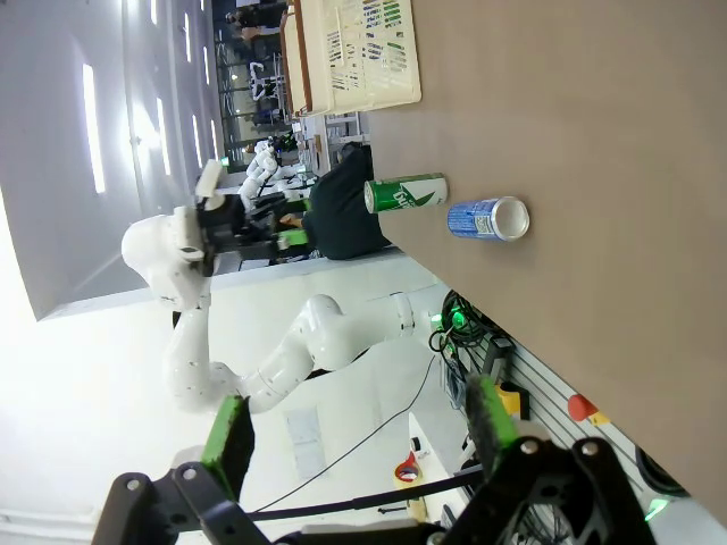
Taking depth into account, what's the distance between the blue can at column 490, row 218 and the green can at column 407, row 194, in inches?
about 8.4 in
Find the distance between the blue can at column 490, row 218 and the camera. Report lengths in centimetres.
about 45.2 cm
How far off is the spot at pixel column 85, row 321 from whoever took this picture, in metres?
about 1.755 m
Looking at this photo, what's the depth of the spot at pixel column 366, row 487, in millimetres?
about 2384 mm
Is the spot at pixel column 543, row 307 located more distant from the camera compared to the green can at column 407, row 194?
no
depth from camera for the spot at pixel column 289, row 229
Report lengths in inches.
about 24.9 in
